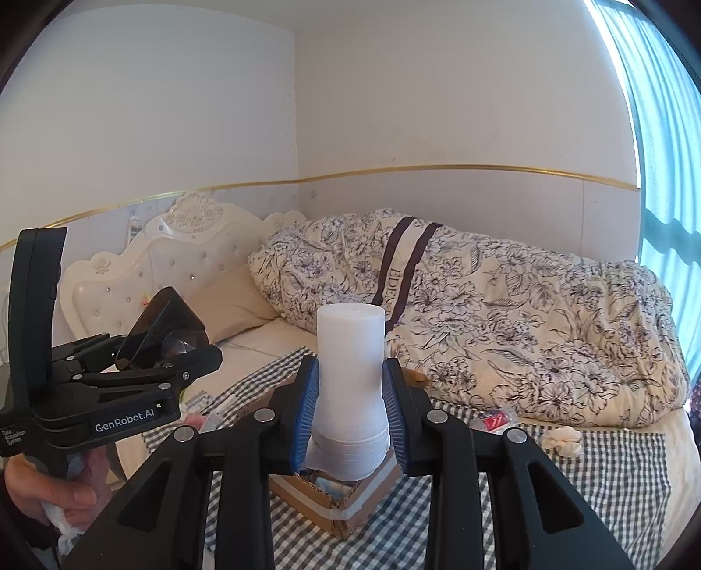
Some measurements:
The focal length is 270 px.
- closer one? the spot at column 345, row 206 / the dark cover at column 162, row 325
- the dark cover at column 162, row 325
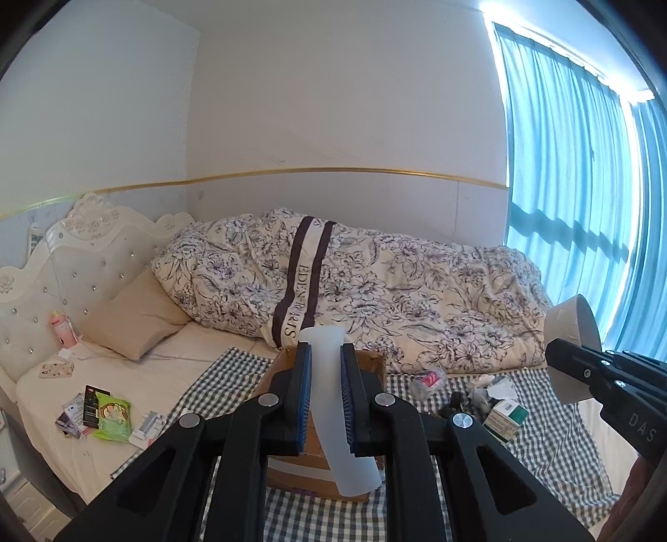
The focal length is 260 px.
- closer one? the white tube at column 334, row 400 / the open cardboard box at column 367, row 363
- the white tube
